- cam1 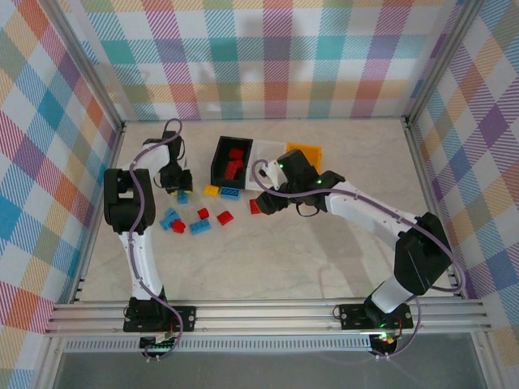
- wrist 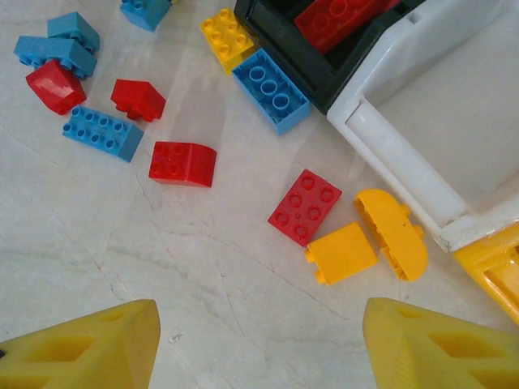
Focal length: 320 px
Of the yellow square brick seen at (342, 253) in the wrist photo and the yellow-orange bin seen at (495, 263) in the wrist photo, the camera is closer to the yellow-orange bin.
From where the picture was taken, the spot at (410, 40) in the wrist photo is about 18 centimetres away.
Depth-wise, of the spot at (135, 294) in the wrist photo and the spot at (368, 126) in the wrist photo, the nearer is the spot at (368, 126) in the wrist photo.
